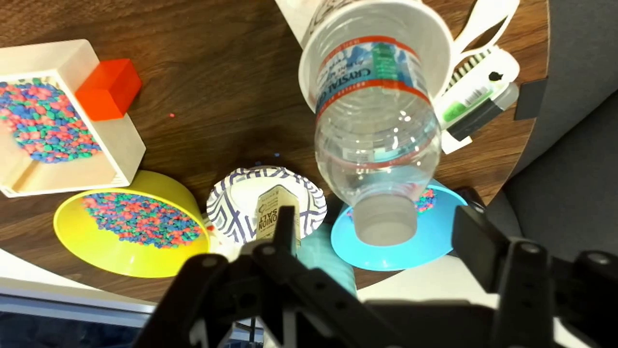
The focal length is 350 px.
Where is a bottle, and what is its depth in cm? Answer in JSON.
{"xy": [378, 131], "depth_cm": 15.9}
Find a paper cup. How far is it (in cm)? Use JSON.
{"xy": [430, 39], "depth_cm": 19.2}
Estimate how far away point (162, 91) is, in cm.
37.2
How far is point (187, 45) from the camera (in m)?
0.338
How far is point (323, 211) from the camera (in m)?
0.452
